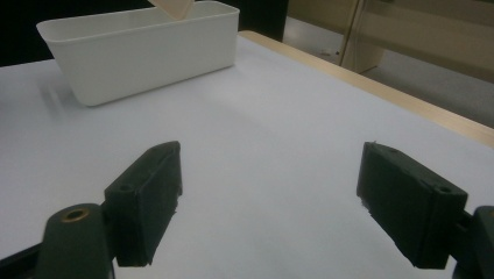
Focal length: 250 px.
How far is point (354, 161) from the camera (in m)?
0.29
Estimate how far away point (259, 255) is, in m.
0.20
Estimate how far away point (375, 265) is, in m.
0.20
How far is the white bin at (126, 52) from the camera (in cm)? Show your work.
Actual size ≈ 25.5 cm
Opposite edges: (58, 64), (235, 42)
Apparent size = √((235 - 58)² + (64 - 42)²) = 178 px
Depth = focal length · actual size / apparent size = 250 · 25.5 / 178 = 35.8 cm
